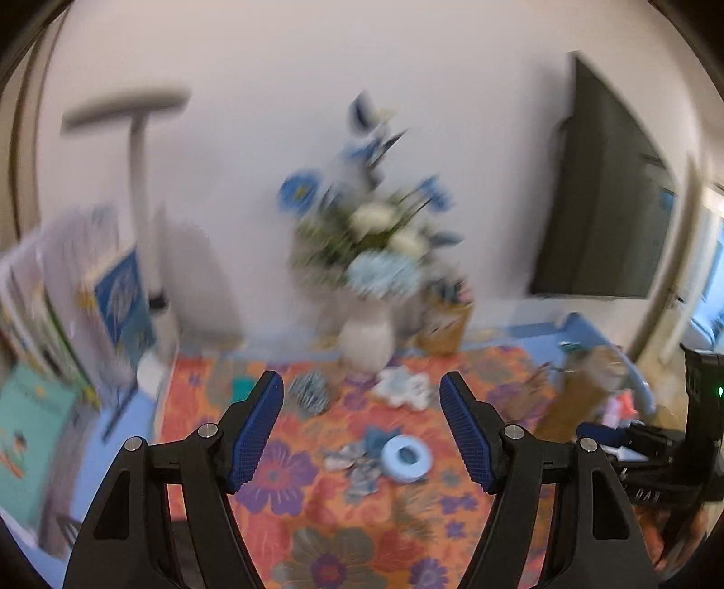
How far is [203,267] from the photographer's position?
1.403 feet

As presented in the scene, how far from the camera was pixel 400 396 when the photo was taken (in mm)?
404

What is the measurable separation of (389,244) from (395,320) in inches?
8.81

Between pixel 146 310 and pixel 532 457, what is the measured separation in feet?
1.90

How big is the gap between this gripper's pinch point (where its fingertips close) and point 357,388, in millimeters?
326

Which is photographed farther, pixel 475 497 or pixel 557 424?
pixel 557 424

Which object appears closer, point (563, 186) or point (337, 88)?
point (337, 88)

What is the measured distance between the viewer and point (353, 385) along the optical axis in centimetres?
44.4

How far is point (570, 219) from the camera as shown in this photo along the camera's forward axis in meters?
0.43

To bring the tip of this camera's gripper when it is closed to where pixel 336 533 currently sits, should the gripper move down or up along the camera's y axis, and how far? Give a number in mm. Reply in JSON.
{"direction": "down", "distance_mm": 223}

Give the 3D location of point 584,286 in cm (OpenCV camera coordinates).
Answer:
(57.3, -4.2, 53.5)

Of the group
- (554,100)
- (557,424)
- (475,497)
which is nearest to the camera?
(475,497)

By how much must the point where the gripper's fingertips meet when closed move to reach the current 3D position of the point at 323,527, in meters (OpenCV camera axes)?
(-0.039, 0.217, 0.106)

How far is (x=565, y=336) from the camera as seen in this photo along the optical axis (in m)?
0.66

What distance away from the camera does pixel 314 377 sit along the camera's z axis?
40.8 centimetres

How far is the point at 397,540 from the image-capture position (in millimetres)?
228

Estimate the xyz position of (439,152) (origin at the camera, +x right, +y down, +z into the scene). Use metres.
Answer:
(0.137, -0.254, 0.410)

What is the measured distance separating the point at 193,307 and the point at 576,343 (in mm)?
982

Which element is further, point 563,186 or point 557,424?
point 563,186

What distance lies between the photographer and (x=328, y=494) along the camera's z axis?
0.28 m

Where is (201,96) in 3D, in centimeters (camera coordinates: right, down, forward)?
(-23.8, -31.0, 28.4)

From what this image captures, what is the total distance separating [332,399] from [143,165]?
17.68 inches

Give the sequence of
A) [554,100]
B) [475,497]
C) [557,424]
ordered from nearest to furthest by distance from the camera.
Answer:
[475,497]
[557,424]
[554,100]

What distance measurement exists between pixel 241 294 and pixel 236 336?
9.2 cm

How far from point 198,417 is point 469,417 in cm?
39.4

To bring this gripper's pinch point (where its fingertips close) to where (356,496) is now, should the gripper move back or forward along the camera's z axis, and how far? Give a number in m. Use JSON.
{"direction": "forward", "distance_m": 0.148}

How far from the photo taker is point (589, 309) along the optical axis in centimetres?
76.0
